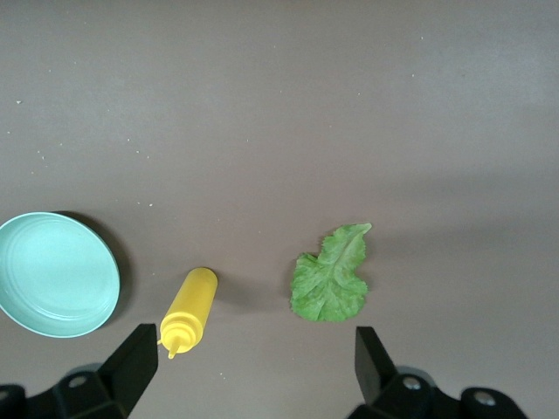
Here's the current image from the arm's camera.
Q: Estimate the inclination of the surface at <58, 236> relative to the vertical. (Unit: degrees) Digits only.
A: 87
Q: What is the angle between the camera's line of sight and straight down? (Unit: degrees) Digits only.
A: 13
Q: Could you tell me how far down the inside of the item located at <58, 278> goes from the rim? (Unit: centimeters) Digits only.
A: 1.9
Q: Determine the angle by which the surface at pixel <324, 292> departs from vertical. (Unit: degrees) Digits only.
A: 81
